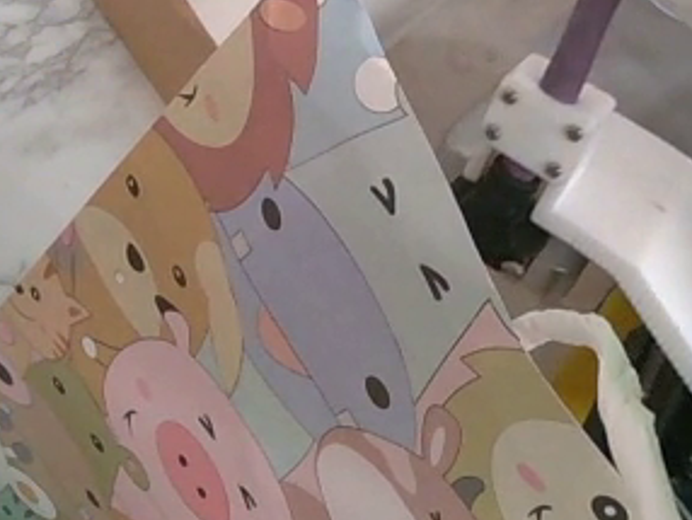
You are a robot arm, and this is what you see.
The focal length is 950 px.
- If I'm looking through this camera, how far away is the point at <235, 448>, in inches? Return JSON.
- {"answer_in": 8.8}
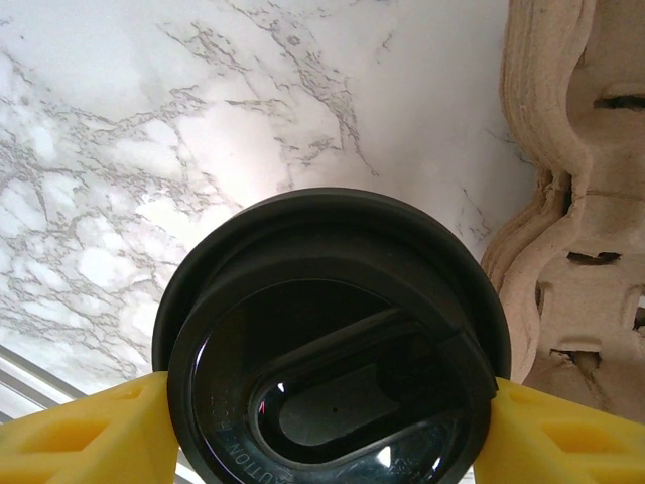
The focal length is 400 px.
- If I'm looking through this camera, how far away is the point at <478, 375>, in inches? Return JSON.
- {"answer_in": 3.1}
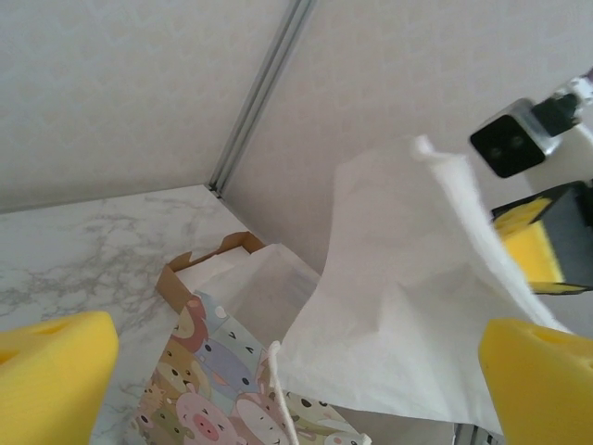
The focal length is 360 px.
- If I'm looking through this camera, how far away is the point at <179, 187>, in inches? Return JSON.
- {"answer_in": 32.2}
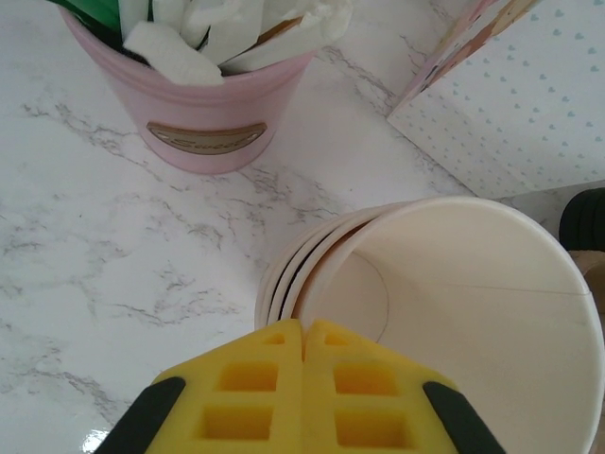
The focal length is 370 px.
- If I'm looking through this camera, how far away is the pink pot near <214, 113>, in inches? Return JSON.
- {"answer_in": 5.9}
